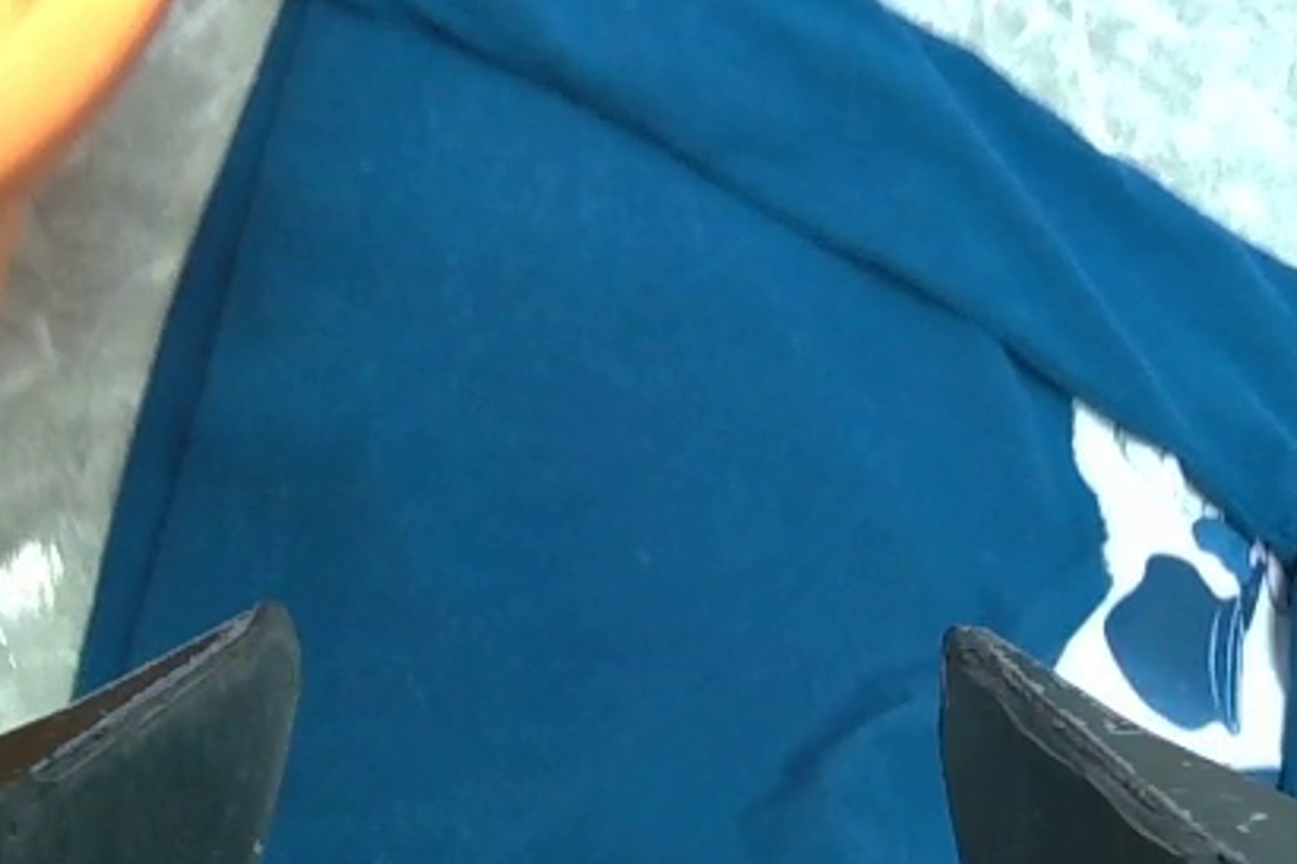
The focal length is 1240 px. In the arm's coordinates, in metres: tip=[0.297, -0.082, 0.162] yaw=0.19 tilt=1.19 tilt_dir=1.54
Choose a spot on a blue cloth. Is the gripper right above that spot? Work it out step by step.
Blue cloth: pixel (643, 327)
Spot straight below the gripper: (318, 722)
Offset right in the picture: about 0.076 m
Offset up in the picture: about 0.107 m
Picture right, in the arm's axes = (cos(yaw), sin(yaw)) = (cos(0.19), sin(0.19)) = (0.982, 0.189)
Picture up, in the arm's axes = (-sin(yaw), cos(yaw)) = (-0.189, 0.982)
Move = offset right * picture right + offset up * picture up = 0.076 * (0.982, 0.189) + 0.107 * (-0.189, 0.982) = (0.054, 0.119) m
Goal = tip + move = (0.297, -0.082) + (0.054, 0.119) = (0.351, 0.037) m
Length of the move = sqrt(0.054^2 + 0.119^2) = 0.131 m
Lined up (within 0.02 m)? 0.131 >= 0.02, so no
